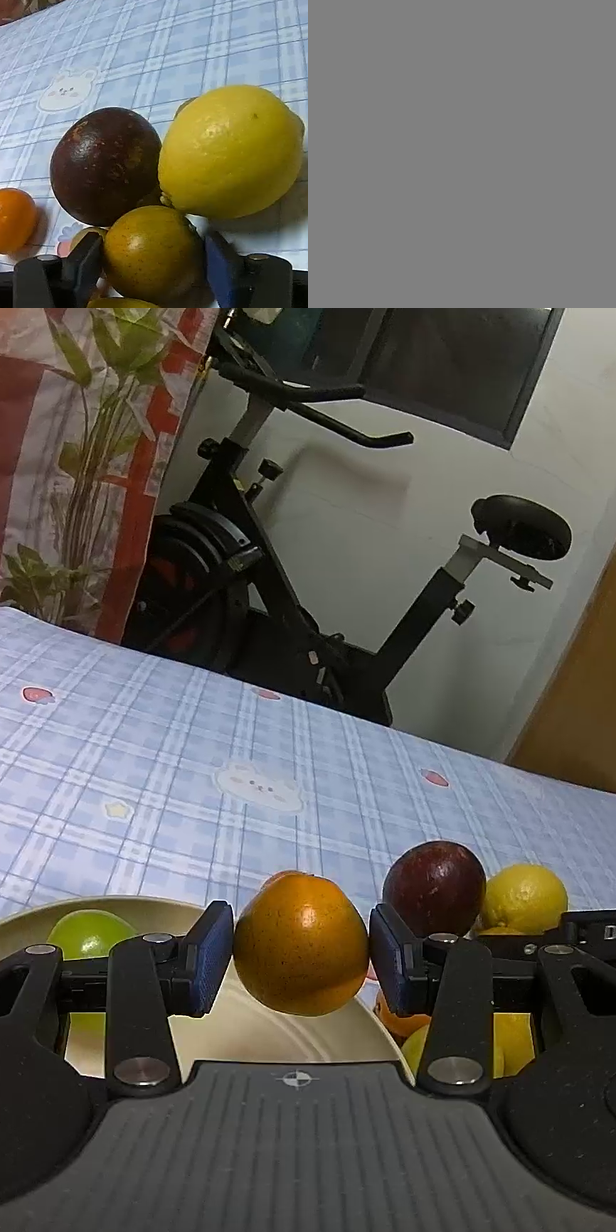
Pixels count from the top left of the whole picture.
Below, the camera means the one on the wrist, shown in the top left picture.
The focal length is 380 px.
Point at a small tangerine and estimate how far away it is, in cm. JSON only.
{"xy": [8, 219], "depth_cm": 21.7}
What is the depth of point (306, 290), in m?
0.084
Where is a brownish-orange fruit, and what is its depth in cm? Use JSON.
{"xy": [150, 251], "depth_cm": 12.7}
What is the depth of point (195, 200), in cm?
14.8
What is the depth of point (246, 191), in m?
0.142
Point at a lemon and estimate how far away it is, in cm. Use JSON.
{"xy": [228, 150], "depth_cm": 14.0}
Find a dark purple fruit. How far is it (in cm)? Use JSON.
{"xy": [105, 162], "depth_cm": 17.0}
